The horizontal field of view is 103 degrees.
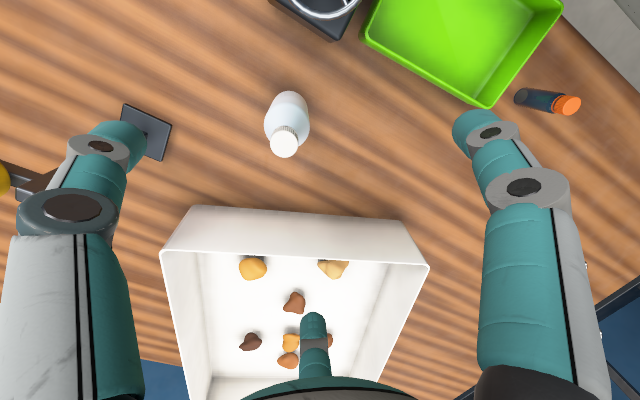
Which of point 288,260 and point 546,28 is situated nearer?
point 546,28

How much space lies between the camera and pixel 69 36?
344mm

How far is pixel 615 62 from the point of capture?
1.094 metres

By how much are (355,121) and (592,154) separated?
1.516 feet

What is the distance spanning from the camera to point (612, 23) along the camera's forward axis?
3.347 feet

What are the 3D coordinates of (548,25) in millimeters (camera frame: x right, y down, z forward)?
(297, -227, 336)

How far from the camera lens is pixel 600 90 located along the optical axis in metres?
0.429

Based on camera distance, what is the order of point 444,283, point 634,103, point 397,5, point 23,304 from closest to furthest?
point 23,304
point 397,5
point 634,103
point 444,283

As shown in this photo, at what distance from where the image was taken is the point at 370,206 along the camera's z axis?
20.11 inches

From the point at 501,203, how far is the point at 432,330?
2.599 ft

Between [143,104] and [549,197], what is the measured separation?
1.581 ft

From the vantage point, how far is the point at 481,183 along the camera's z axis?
10.2cm

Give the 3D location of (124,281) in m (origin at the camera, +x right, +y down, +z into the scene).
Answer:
(-0.055, 0.023, 0.072)

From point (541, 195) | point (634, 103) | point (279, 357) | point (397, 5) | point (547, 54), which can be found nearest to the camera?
point (541, 195)

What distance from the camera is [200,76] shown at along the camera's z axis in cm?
37.8

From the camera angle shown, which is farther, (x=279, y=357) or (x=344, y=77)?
(x=279, y=357)

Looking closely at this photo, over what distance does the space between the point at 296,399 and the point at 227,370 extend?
0.906m

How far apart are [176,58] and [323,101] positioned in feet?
0.712

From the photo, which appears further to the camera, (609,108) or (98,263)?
(609,108)

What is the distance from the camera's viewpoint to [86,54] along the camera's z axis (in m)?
0.355

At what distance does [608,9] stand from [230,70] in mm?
1492

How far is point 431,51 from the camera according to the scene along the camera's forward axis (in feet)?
1.243

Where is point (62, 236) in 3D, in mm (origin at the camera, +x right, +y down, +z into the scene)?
(-68, 10, 68)
